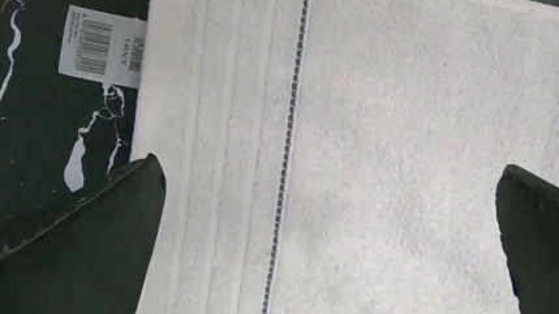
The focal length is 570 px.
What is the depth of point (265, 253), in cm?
26.9
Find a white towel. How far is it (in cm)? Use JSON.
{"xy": [353, 86], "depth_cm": 26.0}
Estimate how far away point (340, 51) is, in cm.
25.7
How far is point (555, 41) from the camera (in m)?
0.270
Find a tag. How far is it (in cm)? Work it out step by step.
Location: (103, 37)
Edge pixels: (63, 39), (142, 55)
Apparent size = sqrt((142 - 63)**2 + (55 - 39)**2) = 81 px
Actual size ~ 3.3 cm
Distance = focal length * actual size / apparent size = 570 * 3.3 / 81 = 23.2 cm
